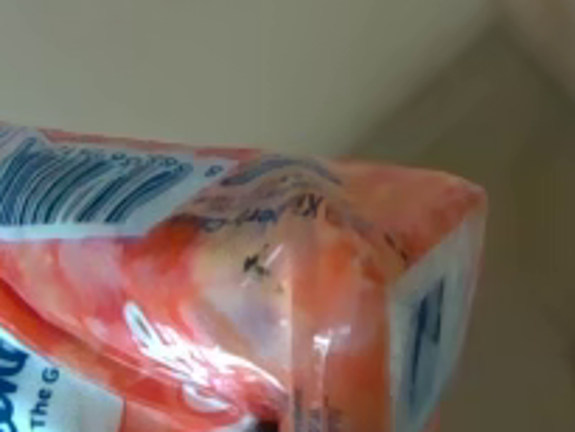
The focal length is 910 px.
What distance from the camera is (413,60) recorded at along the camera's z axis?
0.749 meters

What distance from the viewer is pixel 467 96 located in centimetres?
84.6

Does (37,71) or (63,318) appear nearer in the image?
(63,318)

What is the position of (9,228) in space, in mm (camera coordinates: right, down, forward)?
(-30, 1, 102)

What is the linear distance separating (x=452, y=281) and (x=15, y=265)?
0.047 m

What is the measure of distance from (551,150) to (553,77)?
8.9cm

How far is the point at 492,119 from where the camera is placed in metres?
0.846

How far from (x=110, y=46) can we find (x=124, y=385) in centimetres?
33.7

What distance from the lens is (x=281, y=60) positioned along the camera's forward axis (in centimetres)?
56.8

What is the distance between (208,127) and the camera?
1.899ft

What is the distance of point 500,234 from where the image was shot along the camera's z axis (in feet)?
2.795

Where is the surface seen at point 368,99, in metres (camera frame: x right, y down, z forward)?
(0.069, -0.098, 0.758)

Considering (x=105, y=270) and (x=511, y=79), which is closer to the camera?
(x=105, y=270)

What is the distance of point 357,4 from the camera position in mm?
576

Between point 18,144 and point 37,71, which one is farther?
point 37,71

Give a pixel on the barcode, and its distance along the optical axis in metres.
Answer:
[85,178], 0.102 metres

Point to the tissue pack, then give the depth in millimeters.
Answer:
[169, 343], 93 millimeters

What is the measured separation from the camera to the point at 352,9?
0.577 m

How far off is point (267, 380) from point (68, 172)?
0.037 m
